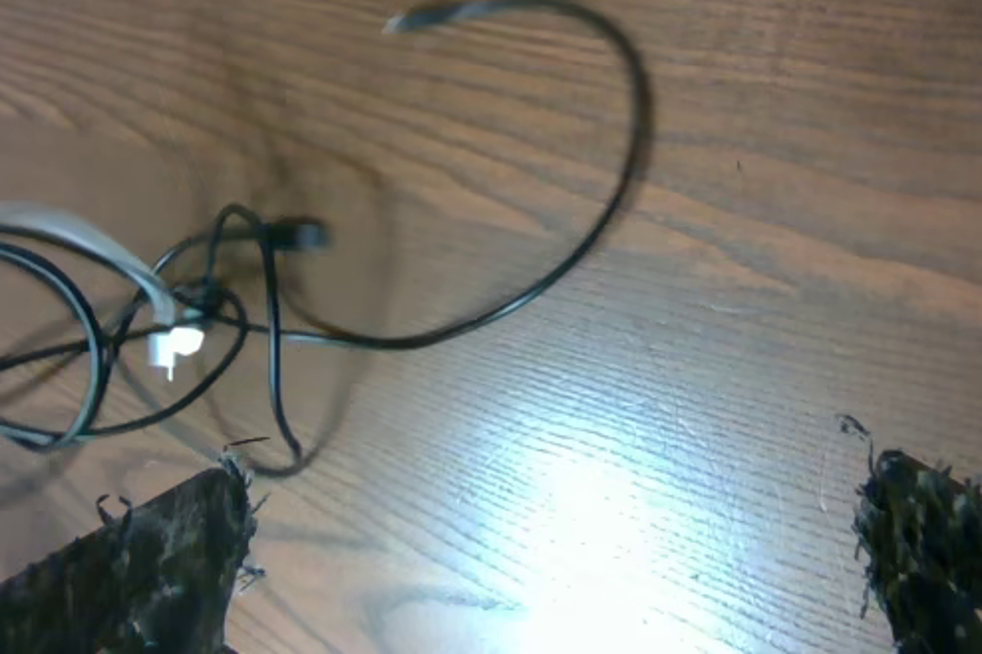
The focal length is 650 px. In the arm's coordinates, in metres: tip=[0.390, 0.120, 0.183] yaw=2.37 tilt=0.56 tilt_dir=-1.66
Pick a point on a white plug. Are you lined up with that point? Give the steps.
White plug: at (173, 352)
Where the gripper would land: (702, 375)
Gap right in the picture ≈ -0.318 m
Gap up in the picture ≈ -0.006 m, after correcting for the viewing angle (in raw pixels, the point is above the landing spot)
Picture right, in the arm's axes = (cos(yaw), sin(yaw)) = (cos(2.37), sin(2.37)) = (-0.717, 0.697)
Picture up, in the arm's axes = (-sin(yaw), cos(yaw)) = (-0.697, -0.717)
Move = gap right × picture right + gap up × picture up = -0.318 × (-0.717, 0.697) + (-0.006) × (-0.697, -0.717) = (0.232, -0.217) m
New position = tip + move = (0.390, 0.120) + (0.232, -0.217) = (0.622, -0.097) m
Distance to move = √(0.232² + (-0.217)²) = 0.318 m
Lined up (within 0.02 m)? 0.318 ≥ 0.02, so no
